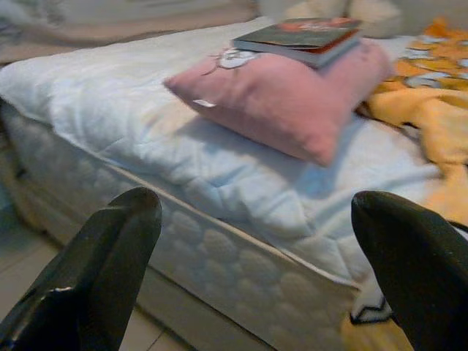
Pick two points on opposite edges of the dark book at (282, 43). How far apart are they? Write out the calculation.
Actual size: about 19.2 cm
Opposite edges: (233, 43), (357, 43)
Size in the image = 357 - 233 = 124 px
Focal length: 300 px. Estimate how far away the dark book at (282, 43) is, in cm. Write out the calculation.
Depth = focal length * actual size / size in the image = 300 * 19.2 / 124 = 46.5 cm
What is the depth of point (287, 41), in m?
0.406
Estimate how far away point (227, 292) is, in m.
0.449
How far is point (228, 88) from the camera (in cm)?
37.4
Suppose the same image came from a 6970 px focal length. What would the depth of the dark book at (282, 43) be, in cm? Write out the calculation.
Depth = focal length * actual size / size in the image = 6970 * 19.2 / 124 = 1079.2 cm
